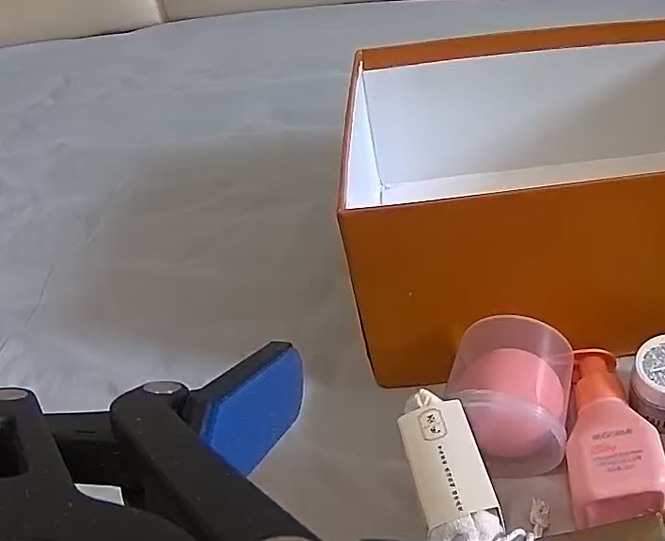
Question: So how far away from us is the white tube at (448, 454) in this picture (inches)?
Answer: Approximately 10.7 inches.

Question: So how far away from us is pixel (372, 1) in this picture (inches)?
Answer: Approximately 36.3 inches.

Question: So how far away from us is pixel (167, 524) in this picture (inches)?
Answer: Approximately 2.8 inches.

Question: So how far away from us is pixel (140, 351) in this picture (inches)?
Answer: Approximately 17.6 inches.

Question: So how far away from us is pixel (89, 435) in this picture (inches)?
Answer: Approximately 4.0 inches.

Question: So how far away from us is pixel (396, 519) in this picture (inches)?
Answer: Approximately 12.8 inches.

